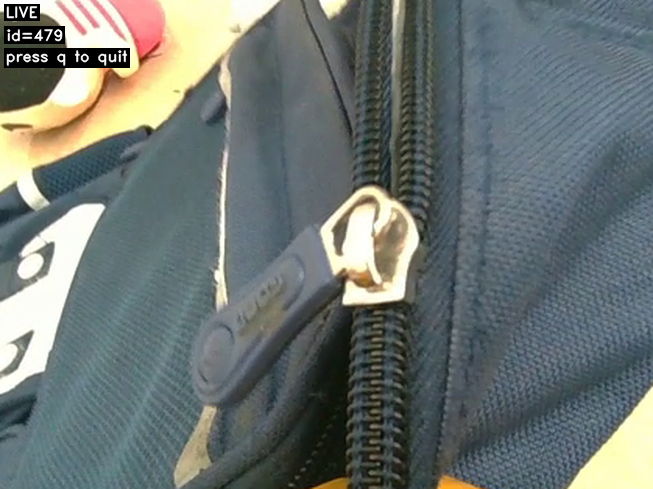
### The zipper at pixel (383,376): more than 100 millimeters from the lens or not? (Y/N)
N

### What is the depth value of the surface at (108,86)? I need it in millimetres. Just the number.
553

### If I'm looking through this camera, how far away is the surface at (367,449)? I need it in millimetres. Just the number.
70

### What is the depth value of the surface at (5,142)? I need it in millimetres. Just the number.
556

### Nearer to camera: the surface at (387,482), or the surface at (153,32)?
surface at (387,482)

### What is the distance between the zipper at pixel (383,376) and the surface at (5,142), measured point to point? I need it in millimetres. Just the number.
569

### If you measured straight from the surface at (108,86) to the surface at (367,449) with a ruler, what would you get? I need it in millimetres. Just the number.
544

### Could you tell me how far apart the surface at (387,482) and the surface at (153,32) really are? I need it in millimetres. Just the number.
537

